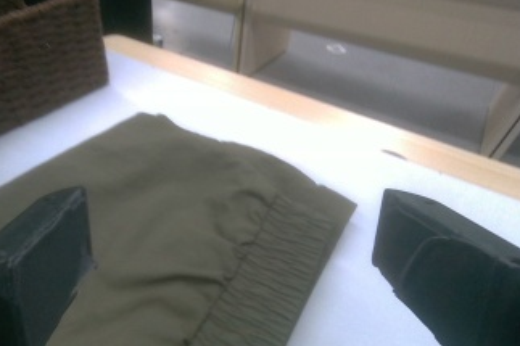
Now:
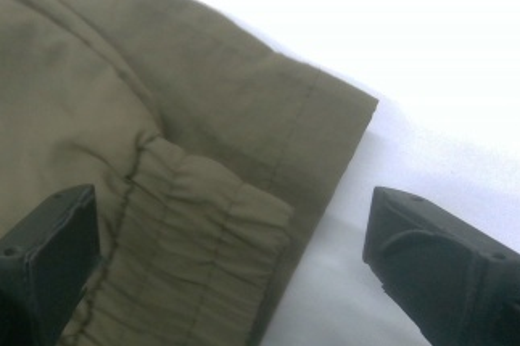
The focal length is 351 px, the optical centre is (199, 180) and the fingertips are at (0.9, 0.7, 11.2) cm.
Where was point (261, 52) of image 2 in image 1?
[312, 182]
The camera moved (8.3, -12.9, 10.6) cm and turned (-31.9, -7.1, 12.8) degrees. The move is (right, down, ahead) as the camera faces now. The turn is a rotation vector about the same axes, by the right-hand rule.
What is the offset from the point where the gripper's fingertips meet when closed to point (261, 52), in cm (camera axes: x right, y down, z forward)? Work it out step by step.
Same point in image 1: (312, 182)
Lens distortion: small
Corrected for the turn = (312, 182) rotated by (31.9, 7.1, -12.8) degrees = (363, -82)
Parallax in y = -82 - 52 = -134 px
Pixels from centre = -82 - 180 = -262 px
Depth = (focal length × move down - pixels from centre × move ahead) / parallax = (351 × (-12.9) - (-262) × 10.6) / (-134) = (-4527.9 - (-2777.2)) / (-134) = -1750.7 / (-134) = 13.1 cm
Right of the camera = (x - centre x) × depth / focal length = (261 - 199) × 13.1 / 351 = 2.3 cm
Down from the camera = (y - centre y) × depth / focal length = (52 - 180) × 13.1 / 351 = -4.8 cm
From the fingertips = (right, down, depth) - fingertips = (2.3, -4.8, 13.1) - (0.9, 0.7, 11.2) = (1.4, -5.5, 1.9) cm
Is that point where the fingertips would close? no
